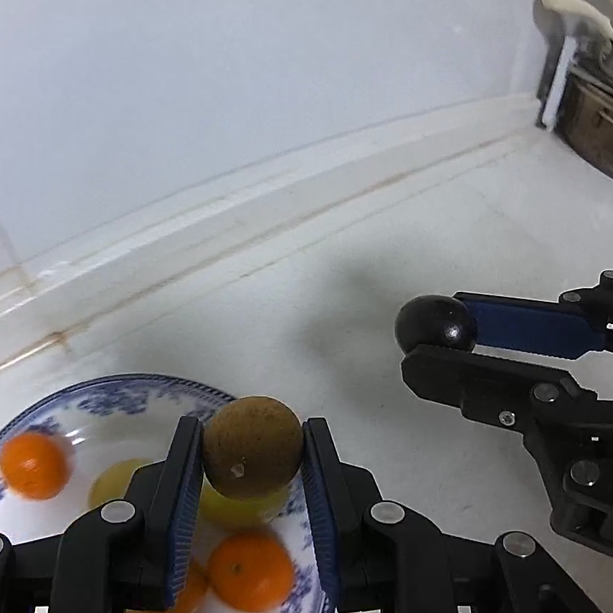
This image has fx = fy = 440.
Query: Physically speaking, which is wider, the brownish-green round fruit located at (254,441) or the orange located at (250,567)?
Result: The orange.
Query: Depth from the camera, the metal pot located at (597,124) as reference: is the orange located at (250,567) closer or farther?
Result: Closer.
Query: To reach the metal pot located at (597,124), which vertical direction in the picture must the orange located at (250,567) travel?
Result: Up.
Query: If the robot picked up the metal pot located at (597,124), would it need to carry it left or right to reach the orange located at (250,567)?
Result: Left.
